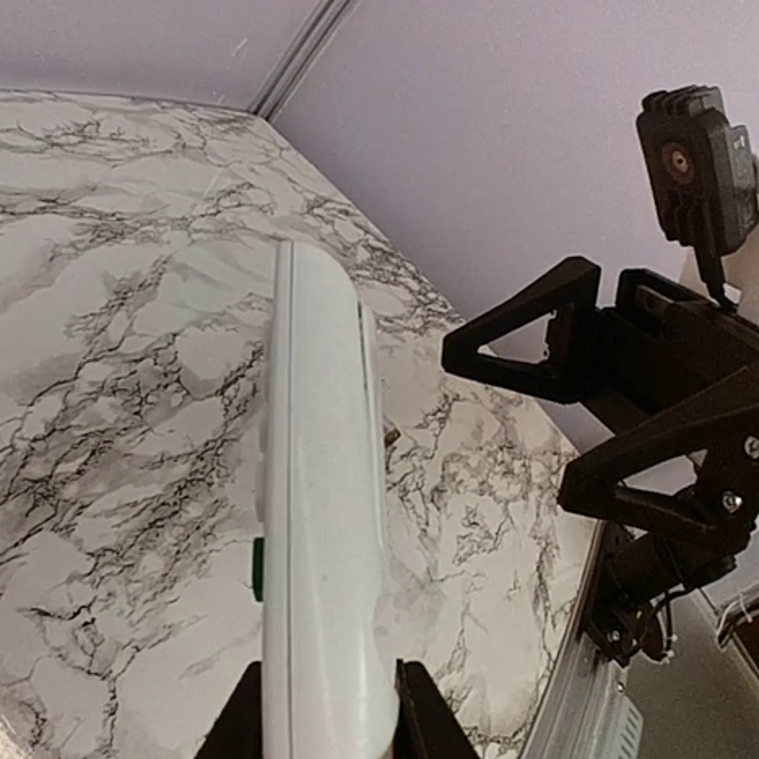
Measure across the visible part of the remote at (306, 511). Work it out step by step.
Real size ≈ 1.9 cm
Edges: (264, 511), (384, 511)
Size in the image = 384 − 264 = 120 px
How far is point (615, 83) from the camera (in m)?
0.516
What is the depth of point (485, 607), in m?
0.362
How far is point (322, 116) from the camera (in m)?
0.732
